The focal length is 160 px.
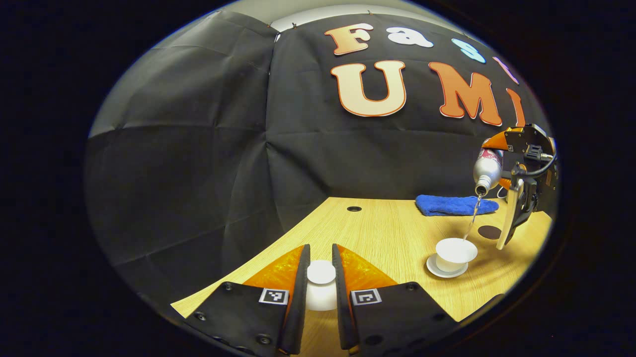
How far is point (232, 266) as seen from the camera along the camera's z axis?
44.4cm

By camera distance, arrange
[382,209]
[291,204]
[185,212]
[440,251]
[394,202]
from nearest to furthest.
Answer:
[440,251]
[185,212]
[382,209]
[394,202]
[291,204]

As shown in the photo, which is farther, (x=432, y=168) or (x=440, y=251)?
(x=432, y=168)

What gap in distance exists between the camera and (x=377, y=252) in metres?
0.302

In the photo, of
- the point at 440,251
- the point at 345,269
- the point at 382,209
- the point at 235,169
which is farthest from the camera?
the point at 382,209

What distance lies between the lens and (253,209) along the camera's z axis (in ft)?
1.934

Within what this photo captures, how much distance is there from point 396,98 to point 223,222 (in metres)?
0.833

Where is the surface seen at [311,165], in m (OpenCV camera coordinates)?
(-0.033, -0.077, 0.693)

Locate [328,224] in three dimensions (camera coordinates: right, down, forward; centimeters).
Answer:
(2.9, 15.2, 47.1)

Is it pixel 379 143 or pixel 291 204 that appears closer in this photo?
pixel 379 143

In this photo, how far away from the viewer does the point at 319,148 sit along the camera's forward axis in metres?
0.668

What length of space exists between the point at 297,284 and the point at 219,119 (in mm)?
560

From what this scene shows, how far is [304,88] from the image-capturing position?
0.606 m

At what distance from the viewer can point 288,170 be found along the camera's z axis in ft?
2.314

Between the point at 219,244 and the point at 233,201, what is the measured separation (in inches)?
7.08

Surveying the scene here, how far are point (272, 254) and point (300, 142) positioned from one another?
52.7cm

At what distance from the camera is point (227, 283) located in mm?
60

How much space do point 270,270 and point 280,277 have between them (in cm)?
1.3

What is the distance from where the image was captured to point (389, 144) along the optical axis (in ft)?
1.907

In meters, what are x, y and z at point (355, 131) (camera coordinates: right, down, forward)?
(0.151, -0.234, 0.612)

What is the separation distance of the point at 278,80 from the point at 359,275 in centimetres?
84.9

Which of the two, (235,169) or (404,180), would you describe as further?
(404,180)

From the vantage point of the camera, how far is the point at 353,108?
1.924 feet
